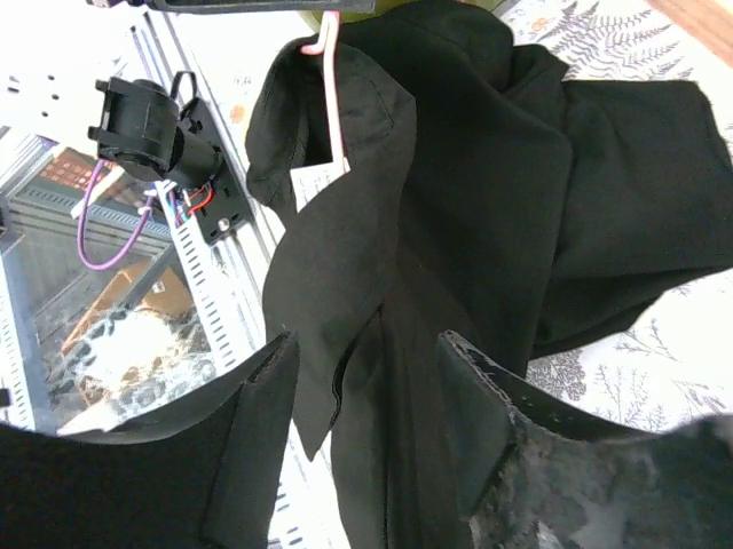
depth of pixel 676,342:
345 mm.
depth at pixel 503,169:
355 mm.
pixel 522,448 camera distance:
61 mm.
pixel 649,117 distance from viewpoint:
365 mm.
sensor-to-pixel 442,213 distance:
374 mm.
